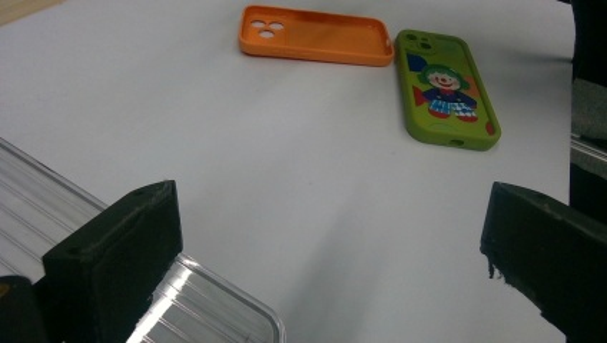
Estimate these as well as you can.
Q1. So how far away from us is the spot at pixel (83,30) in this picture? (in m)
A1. about 0.299 m

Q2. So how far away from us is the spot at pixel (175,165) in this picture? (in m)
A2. about 0.219 m

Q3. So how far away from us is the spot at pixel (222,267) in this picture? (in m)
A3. about 0.181 m

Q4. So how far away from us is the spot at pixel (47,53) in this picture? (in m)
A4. about 0.275 m

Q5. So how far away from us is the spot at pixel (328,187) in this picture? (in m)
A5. about 0.220 m

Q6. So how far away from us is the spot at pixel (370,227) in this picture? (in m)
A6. about 0.205 m

